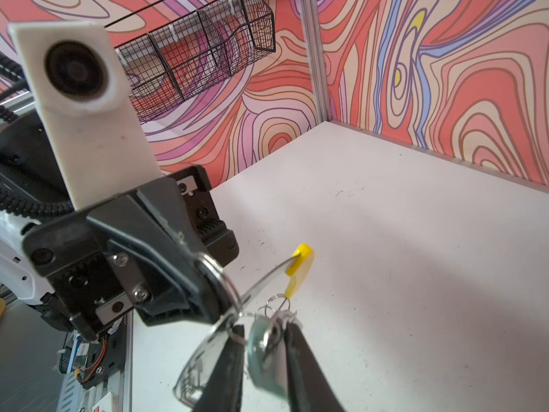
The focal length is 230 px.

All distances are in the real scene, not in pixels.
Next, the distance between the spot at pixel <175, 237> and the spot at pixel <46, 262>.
0.07 meters
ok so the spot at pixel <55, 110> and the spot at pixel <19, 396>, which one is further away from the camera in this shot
the spot at pixel <19, 396>
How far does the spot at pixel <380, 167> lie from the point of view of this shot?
0.55 meters
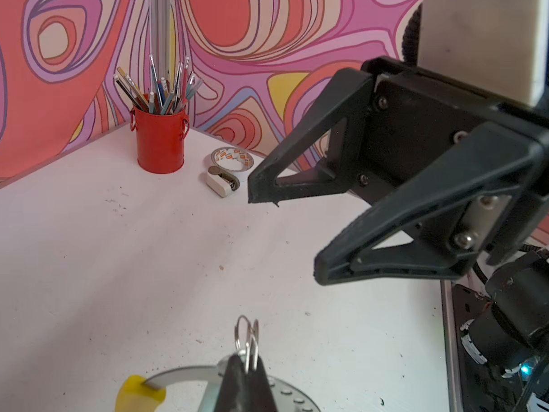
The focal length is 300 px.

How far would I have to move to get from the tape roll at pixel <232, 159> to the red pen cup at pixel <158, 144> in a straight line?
0.17 meters
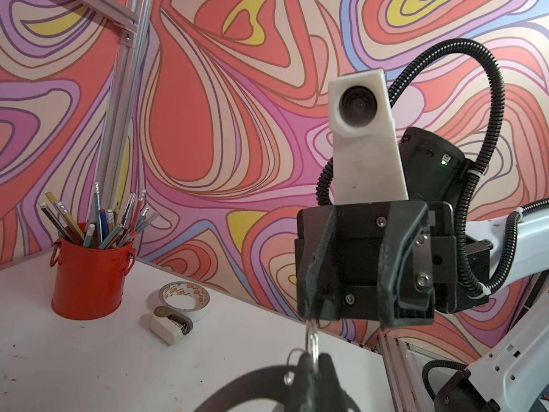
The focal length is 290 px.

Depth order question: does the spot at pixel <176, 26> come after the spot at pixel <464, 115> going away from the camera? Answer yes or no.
yes
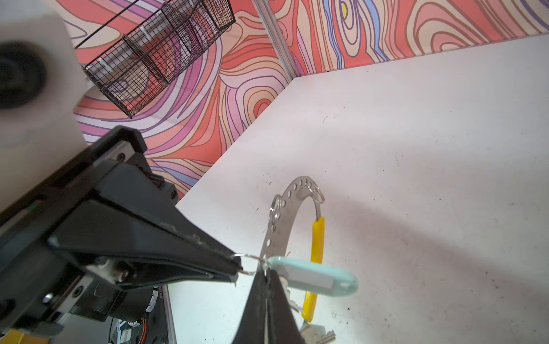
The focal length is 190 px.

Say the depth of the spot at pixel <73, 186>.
0.09 meters
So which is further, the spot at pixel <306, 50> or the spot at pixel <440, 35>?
the spot at pixel <306, 50>
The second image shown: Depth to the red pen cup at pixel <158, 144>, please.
0.54 meters
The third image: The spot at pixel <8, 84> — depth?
0.50 meters
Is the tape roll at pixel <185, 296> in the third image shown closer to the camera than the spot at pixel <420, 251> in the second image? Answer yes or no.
no
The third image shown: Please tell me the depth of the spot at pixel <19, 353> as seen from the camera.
0.41 meters
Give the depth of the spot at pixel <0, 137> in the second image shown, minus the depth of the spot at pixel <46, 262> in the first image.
0.36 meters
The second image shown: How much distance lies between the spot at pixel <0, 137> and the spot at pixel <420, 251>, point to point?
0.63 meters
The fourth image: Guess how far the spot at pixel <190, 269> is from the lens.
0.10 meters
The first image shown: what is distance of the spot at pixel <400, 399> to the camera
0.26 meters
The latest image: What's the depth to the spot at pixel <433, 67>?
0.38 meters
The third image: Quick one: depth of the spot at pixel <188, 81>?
0.66 meters
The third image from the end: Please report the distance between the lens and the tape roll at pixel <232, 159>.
0.65 meters
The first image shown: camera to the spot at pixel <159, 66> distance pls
0.54 meters
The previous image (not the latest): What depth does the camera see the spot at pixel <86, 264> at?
0.46 meters
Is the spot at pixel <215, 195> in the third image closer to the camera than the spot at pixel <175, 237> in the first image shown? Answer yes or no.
no
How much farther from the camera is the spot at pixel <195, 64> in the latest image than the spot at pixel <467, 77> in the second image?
0.48 meters
